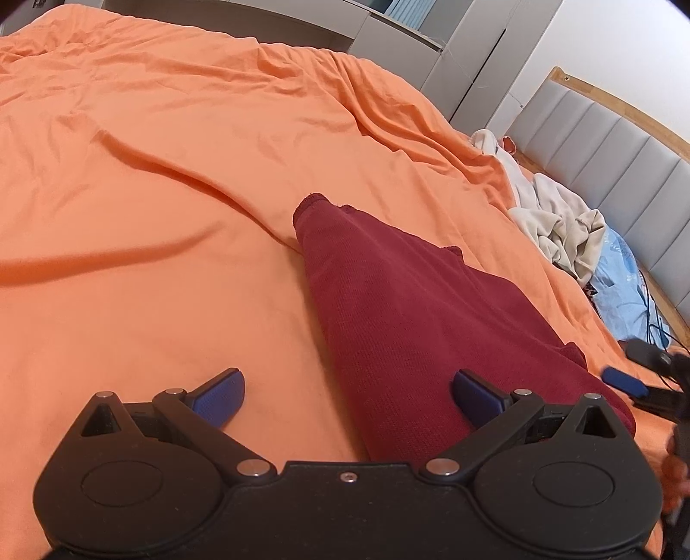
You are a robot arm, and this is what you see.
Give the depth of the orange bed sheet located at column 173, row 216 relative to the camera.
Answer:
Roughly 213 mm
From where the camera stands, is the dark red knit garment located at column 410, row 302 or the grey padded headboard located at column 604, row 142 closer?
Answer:
The dark red knit garment
Work out how far point column 437, row 106 is from the dark red knit garment located at column 410, row 302.
Answer:
Roughly 1839 mm
Would point column 345, row 64 be more than 300 mm from the camera in this shot? Return a boolean.
Answer:
True
How far does the orange bed sheet located at column 173, row 216 sit from the grey padded headboard located at column 604, row 142?
Answer:
Roughly 1363 mm
depth of point column 575, row 241
Answer:
Roughly 567 mm
Figure out whether point column 437, row 106 or point column 391, row 24 is nearer the camera.
Answer:
Point column 391, row 24
